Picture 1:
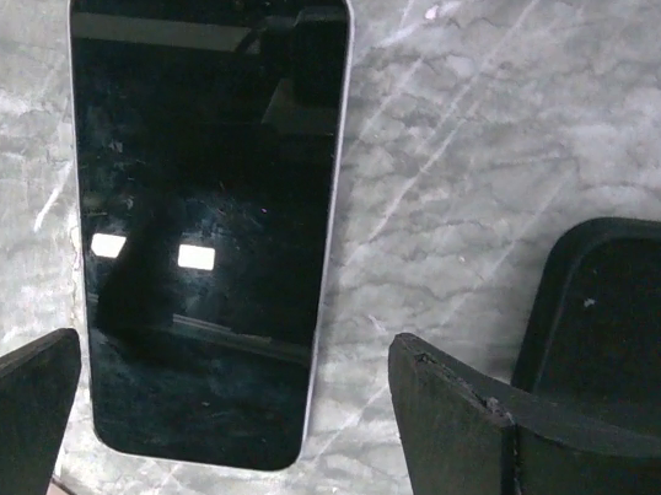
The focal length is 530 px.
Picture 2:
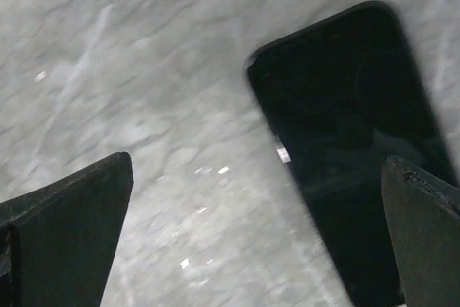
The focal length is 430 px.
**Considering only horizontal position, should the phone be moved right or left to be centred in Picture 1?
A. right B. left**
A.

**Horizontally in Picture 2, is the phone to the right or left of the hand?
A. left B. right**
B.

